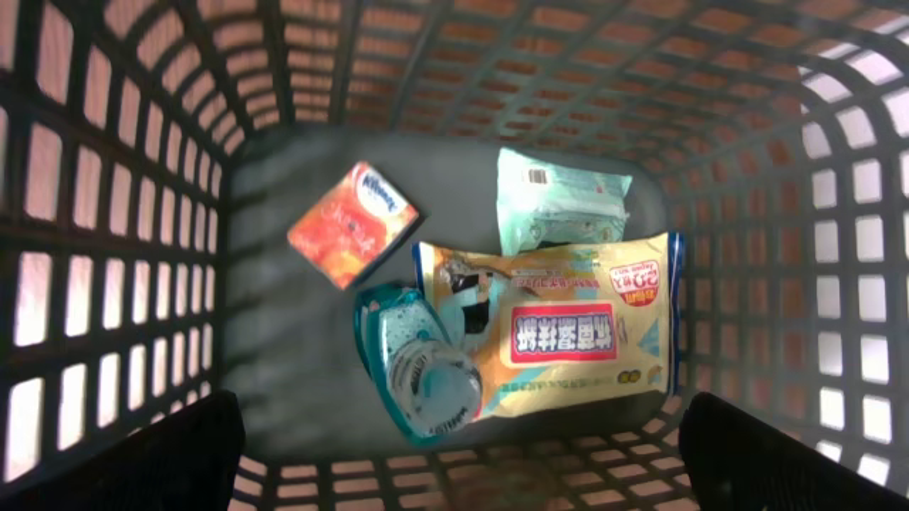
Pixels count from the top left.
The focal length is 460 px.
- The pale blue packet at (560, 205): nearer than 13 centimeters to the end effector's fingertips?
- No.
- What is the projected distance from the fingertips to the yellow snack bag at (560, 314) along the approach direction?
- 8.4 inches.
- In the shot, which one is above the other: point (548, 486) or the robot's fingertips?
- The robot's fingertips.
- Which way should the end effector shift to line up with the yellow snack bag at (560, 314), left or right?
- Right.
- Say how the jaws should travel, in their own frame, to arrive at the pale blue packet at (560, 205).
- Right: 3.0 inches; down: 1.8 inches; forward: 10.3 inches.
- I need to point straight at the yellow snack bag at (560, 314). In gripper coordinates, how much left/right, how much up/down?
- Right: 2.9 inches; down: 4.5 inches.
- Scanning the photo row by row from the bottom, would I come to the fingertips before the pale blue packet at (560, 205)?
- Yes.
